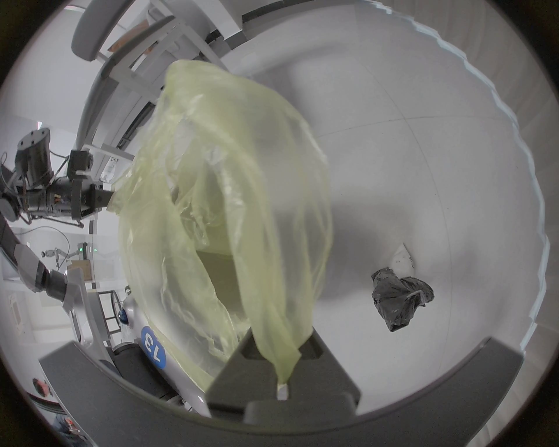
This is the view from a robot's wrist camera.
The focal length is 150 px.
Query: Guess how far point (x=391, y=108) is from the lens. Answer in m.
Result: Close to 0.304 m.
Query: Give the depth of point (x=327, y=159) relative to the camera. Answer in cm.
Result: The depth is 36.3 cm.
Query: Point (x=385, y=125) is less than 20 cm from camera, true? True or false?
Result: False.
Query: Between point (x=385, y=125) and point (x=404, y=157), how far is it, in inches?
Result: It's about 4.2 in.
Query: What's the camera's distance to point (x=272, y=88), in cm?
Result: Maybe 45.7 cm.
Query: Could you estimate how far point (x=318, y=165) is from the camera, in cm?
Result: Close to 35.6 cm.
